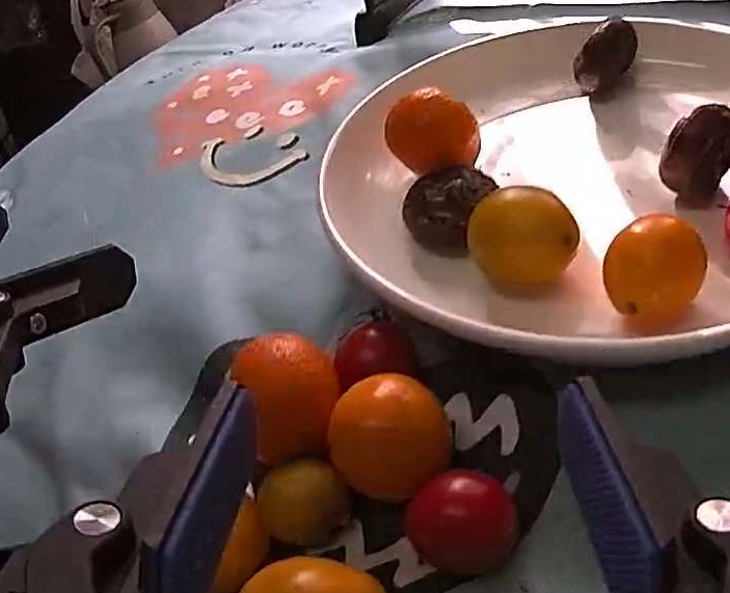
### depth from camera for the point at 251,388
Close to 0.200 metres.

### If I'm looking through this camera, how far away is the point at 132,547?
Roughly 0.078 metres from the viewpoint.

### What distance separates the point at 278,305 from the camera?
0.278 metres.

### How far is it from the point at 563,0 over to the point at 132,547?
roughly 0.500 metres

